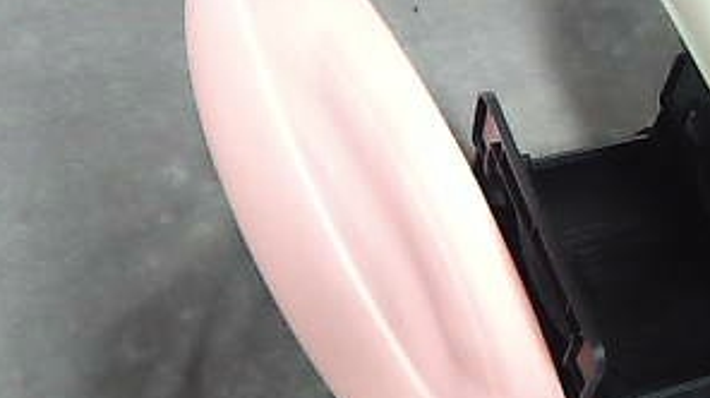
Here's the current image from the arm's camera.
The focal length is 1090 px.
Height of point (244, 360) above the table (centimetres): 0.0
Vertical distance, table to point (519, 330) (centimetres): 3.3
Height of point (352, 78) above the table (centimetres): 7.3
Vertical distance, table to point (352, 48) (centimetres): 7.9
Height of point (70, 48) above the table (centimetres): 0.0
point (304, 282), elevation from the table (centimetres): 16.5
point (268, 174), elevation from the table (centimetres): 17.6
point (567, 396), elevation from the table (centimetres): 3.3
